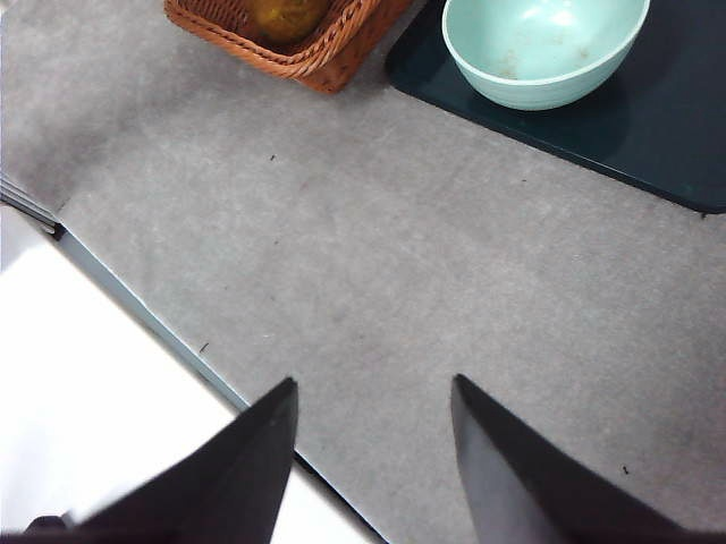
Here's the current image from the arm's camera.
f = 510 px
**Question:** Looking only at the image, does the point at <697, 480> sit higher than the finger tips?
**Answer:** no

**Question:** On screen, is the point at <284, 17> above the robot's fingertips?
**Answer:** yes

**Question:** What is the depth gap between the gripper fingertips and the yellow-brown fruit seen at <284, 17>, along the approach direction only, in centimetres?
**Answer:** 34.7 centimetres

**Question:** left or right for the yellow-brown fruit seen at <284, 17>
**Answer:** left

